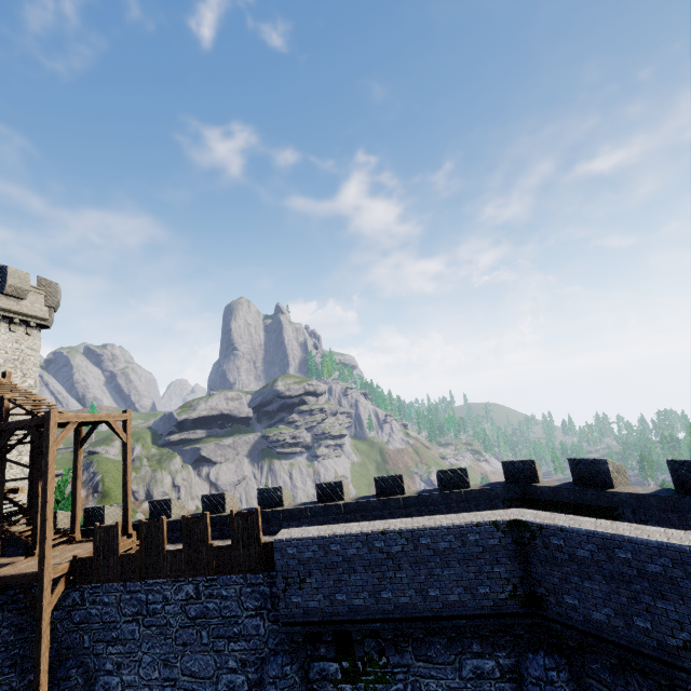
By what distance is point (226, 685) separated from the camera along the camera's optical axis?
12070 millimetres

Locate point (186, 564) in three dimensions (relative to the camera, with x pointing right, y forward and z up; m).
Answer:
(-5.99, 13.00, -8.23)

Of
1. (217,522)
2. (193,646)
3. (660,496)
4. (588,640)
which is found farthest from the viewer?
(217,522)

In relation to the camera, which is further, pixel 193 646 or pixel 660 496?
pixel 193 646

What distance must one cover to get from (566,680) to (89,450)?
317 feet

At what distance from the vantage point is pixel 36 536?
15469 mm

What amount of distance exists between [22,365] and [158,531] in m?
17.7

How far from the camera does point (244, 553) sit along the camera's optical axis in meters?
12.7

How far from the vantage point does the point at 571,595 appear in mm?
9500

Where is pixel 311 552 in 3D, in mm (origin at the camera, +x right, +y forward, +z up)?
(-1167, 11852, -7092)

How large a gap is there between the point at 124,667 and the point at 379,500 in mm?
11281

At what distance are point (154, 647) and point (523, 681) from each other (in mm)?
12606

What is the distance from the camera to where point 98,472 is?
7012 centimetres

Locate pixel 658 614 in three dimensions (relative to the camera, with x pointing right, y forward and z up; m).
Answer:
(7.25, 8.02, -6.25)

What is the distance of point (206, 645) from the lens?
489 inches

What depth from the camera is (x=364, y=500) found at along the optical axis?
15680 millimetres

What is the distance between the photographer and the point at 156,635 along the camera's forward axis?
1284 centimetres

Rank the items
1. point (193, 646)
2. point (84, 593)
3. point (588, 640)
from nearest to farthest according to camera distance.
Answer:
1. point (588, 640)
2. point (193, 646)
3. point (84, 593)

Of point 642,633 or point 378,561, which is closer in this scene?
point 642,633

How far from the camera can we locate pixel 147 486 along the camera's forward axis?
76.1 meters

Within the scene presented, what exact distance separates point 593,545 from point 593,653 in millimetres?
3241

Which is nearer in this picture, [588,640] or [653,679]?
[653,679]

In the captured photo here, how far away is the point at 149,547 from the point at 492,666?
1264 centimetres
